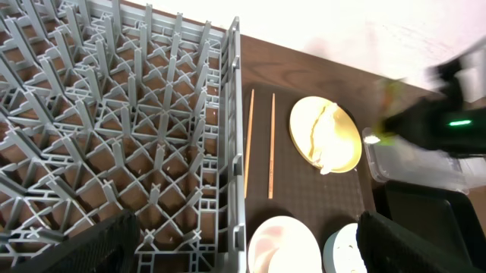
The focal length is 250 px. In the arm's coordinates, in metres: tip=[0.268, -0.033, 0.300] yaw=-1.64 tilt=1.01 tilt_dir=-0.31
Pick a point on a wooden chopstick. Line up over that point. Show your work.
Wooden chopstick: pixel (250, 117)
Going straight down, the gripper lands at: (165, 259)
Gap right in the image ≈ 0.126 m
Gap up in the image ≈ 0.265 m
Image right, in the arm's axes = (cos(yaw), sin(yaw)) = (cos(-1.64), sin(-1.64)) = (-0.069, -0.998)
Image up, in the arm's axes = (-sin(yaw), cos(yaw)) = (0.998, -0.069)
Move = gap right × image right + gap up × image up = 0.126 × (-0.069, -0.998) + 0.265 × (0.998, -0.069) = (0.256, -0.144) m
Target = tip + move = (0.268, -0.033) + (0.256, -0.144) = (0.524, -0.177) m
Distance to move = √(0.256² + (-0.144)²) = 0.294 m
Lined up before moving (within 0.02 m)? 0.294 ≥ 0.02, so no
